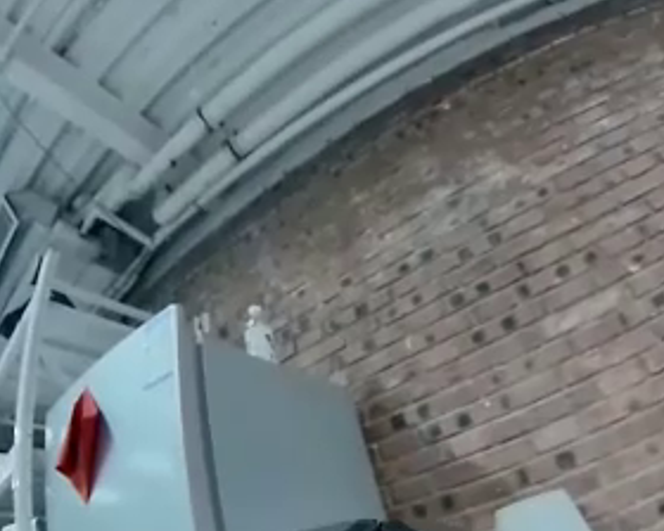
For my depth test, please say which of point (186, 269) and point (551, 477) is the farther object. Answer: point (186, 269)
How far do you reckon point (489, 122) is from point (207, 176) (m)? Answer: approximately 1.03 meters
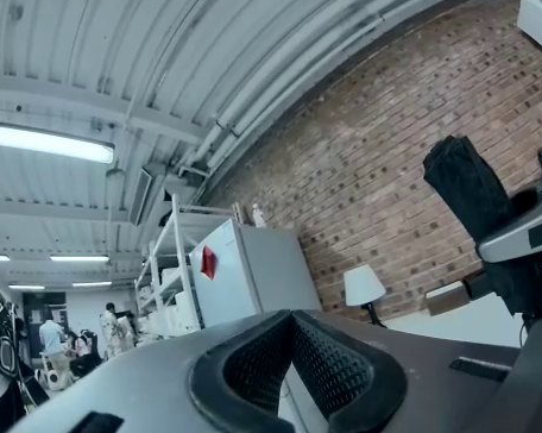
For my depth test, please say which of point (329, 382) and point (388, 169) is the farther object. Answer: point (388, 169)
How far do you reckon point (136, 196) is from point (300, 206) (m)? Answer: approximately 2.04 meters
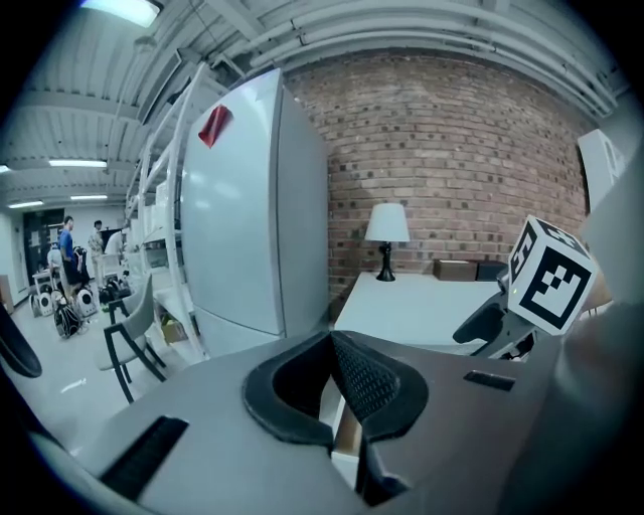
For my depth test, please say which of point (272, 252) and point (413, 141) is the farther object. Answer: point (413, 141)
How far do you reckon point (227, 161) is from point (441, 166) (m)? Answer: approximately 1.00 meters
